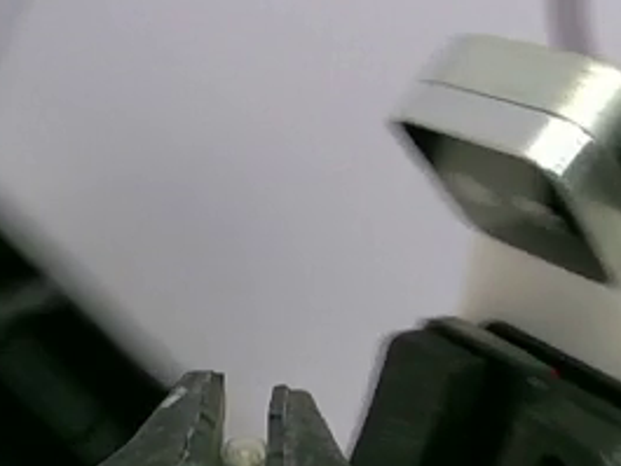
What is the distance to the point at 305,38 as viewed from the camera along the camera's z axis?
2.505 feet

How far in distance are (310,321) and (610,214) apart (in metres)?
0.639

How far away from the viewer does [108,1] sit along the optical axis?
843 mm

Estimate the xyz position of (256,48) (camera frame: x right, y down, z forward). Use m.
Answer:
(-0.046, -0.154, 0.785)

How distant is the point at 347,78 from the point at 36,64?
32.6 centimetres

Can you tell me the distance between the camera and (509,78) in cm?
16.4

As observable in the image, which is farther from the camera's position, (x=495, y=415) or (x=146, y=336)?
(x=146, y=336)

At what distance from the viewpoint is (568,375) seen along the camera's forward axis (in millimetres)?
176

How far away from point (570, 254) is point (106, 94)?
2.412 feet

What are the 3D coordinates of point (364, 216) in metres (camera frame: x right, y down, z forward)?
(0.044, -0.012, 0.762)

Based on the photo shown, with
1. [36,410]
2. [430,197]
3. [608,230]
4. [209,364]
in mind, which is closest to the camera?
[608,230]

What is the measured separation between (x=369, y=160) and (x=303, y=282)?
0.397ft

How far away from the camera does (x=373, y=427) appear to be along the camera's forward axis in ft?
0.604

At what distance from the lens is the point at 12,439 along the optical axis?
62.1 centimetres

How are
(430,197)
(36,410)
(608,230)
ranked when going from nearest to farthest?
(608,230)
(36,410)
(430,197)

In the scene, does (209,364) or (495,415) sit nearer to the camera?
(495,415)

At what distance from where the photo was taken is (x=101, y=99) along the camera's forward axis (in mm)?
863

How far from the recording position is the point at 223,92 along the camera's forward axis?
805 millimetres

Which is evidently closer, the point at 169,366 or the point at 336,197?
the point at 336,197

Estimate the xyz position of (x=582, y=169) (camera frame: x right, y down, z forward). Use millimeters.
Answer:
(46, -10, 158)

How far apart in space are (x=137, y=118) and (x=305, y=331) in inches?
9.84

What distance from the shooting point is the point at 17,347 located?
0.654 meters
